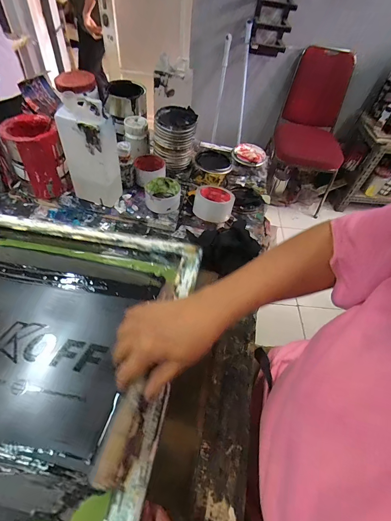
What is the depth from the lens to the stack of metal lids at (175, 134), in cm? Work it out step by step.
Edges: (179, 106), (171, 172)
Actual size across the line of sight ≈ 17.2 cm
Size in the image = √((179 - 171)² + (172 - 106)²) = 66 px
Focal length ≈ 280 px
Depth = focal length × actual size / size in the image = 280 × 17.2 / 66 = 73.0 cm
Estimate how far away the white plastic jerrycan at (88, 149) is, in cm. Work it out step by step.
Edges: (76, 94), (107, 207)
Actual size across the line of sight ≈ 24.5 cm
Size in the image = √((107 - 76)² + (207 - 94)²) = 117 px
Depth = focal length × actual size / size in the image = 280 × 24.5 / 117 = 58.6 cm
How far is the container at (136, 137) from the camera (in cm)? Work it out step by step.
Edges: (129, 116), (135, 159)
Actual size across the line of sight ≈ 11.6 cm
Size in the image = √((135 - 129)² + (159 - 116)²) = 43 px
Depth = focal length × actual size / size in the image = 280 × 11.6 / 43 = 75.5 cm
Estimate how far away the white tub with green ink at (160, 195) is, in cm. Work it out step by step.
Edges: (162, 177), (162, 214)
Actual size across the line of sight ≈ 8.9 cm
Size in the image = 214 - 177 = 37 px
Depth = focal length × actual size / size in the image = 280 × 8.9 / 37 = 67.4 cm
